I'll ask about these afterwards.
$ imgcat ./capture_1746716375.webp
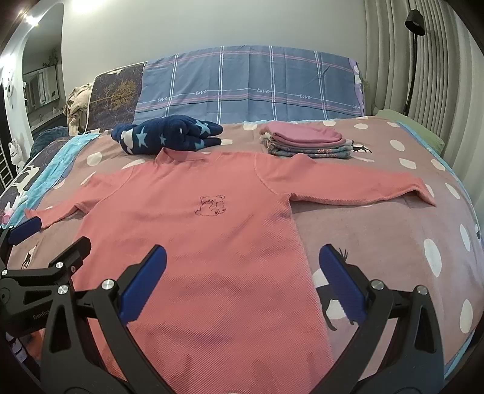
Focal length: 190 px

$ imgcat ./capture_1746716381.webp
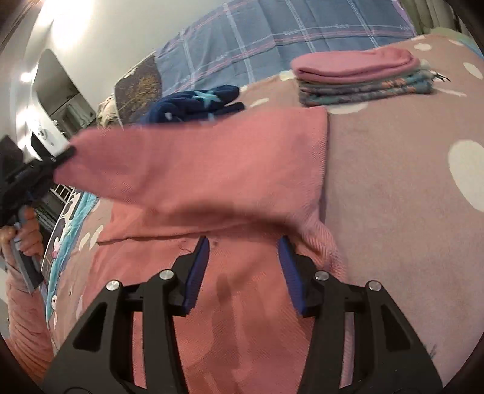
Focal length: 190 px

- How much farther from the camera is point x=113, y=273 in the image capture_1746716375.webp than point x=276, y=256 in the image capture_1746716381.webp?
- 6.7 centimeters
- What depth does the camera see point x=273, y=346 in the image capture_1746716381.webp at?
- 8.0 centimeters
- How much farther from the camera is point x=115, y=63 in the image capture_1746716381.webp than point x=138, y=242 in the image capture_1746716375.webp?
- 71.7 centimeters
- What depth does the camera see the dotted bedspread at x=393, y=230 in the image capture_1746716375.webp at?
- 21.2 centimeters
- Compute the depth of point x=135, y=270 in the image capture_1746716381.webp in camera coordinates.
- 17.7 centimeters
